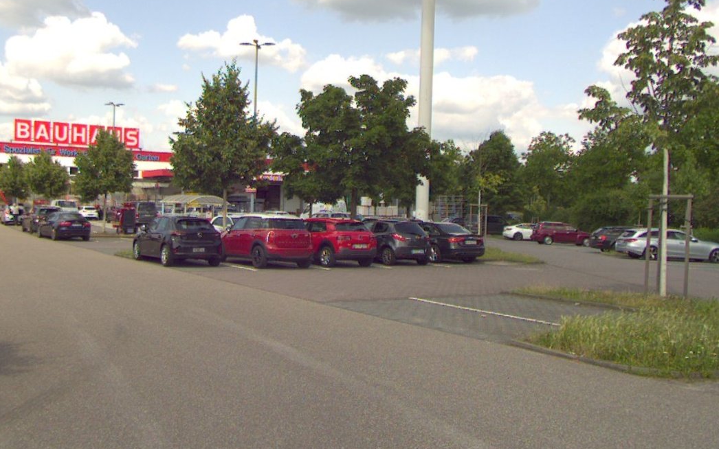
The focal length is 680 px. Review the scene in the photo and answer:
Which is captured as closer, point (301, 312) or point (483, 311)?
point (301, 312)

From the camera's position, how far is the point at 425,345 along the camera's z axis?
788 cm

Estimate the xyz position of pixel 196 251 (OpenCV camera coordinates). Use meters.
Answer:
(-4.68, 0.75, 18.99)

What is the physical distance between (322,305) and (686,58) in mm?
7735

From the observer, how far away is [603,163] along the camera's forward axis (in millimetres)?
77093

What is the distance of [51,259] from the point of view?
1728cm

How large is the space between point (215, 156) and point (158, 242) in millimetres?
5281

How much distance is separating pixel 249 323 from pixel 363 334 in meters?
1.45

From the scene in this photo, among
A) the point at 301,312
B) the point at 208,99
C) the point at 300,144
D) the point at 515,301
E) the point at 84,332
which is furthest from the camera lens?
the point at 300,144

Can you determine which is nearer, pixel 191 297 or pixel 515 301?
pixel 191 297

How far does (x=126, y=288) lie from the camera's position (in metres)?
11.7

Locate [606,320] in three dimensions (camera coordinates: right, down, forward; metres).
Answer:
(2.77, 1.06, 8.29)

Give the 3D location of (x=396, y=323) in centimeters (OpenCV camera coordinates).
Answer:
(49, 130, 948)

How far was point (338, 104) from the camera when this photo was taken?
25.4m

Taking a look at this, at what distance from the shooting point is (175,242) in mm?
18550

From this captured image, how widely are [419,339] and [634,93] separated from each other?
8.33 meters

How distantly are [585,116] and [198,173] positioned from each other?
1430 centimetres

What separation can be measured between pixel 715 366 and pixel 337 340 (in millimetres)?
3882

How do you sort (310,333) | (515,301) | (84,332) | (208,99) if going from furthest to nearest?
(208,99)
(515,301)
(310,333)
(84,332)

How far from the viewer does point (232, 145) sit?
23.5 meters

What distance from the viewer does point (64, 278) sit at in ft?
42.3

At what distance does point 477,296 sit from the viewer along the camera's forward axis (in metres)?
13.2
